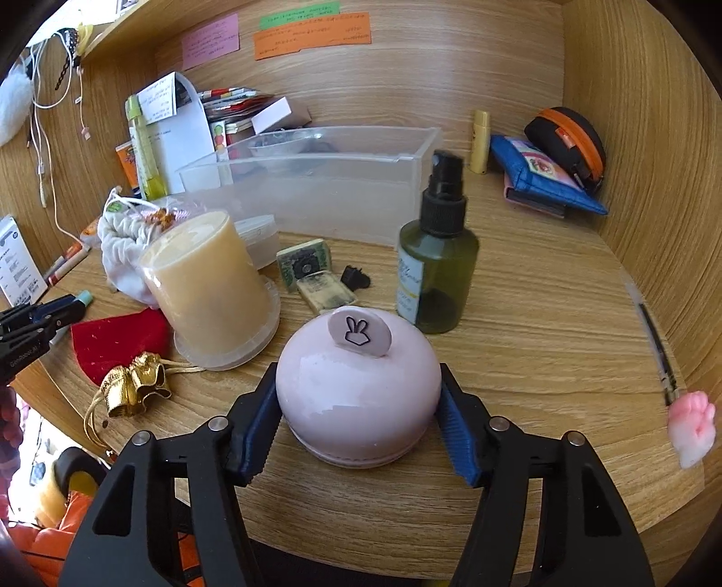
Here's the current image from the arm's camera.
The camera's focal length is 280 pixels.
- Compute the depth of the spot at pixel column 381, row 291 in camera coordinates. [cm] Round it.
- Its depth is about 18 centimetres.
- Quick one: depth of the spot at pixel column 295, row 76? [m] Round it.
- Depth: 0.35 metres.
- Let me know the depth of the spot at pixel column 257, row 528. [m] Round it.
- Roughly 0.08 metres from the viewpoint.
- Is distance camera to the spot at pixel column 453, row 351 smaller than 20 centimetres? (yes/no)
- yes
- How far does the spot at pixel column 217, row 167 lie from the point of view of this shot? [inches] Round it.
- Estimated at 9 inches.
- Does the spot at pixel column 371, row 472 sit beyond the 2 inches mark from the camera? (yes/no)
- yes
